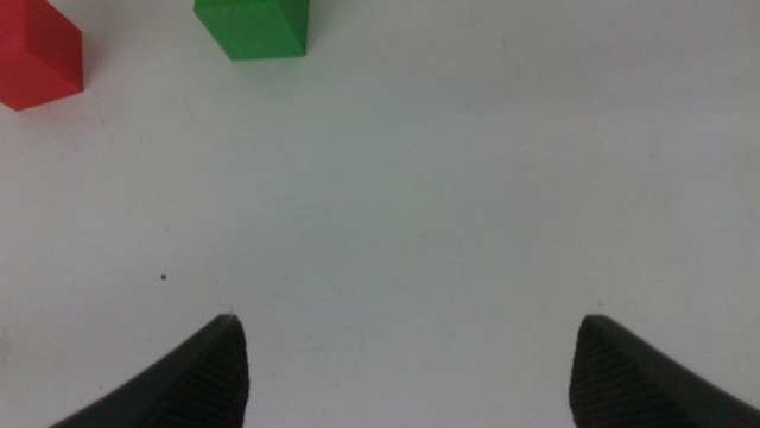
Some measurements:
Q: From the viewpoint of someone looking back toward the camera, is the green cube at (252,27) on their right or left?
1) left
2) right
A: 2
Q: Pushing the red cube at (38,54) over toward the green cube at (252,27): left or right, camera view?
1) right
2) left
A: 1
